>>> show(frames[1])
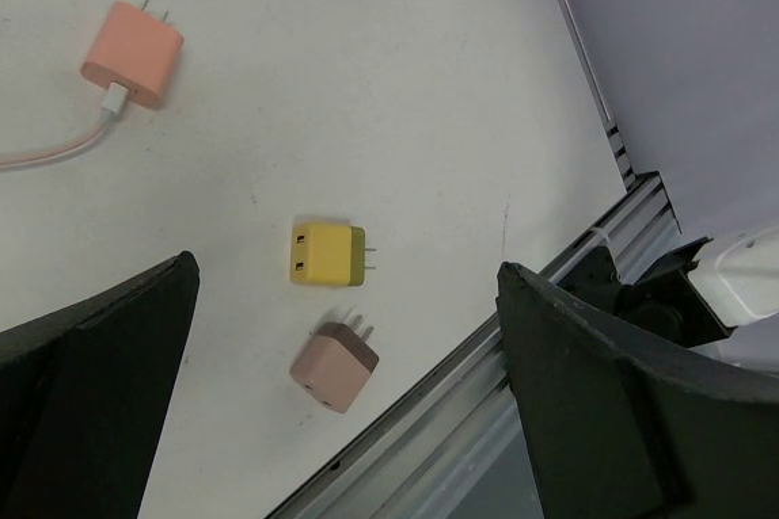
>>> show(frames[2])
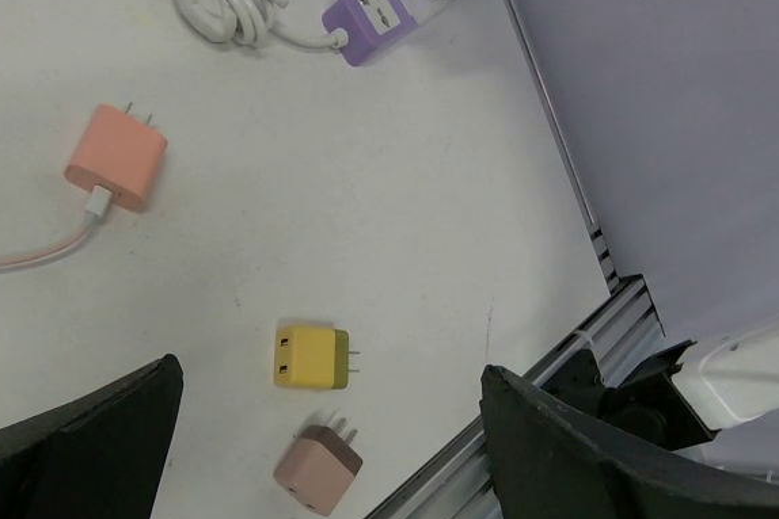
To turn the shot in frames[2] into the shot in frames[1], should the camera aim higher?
no
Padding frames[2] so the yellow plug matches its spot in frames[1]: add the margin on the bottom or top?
bottom
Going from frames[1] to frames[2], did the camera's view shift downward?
no
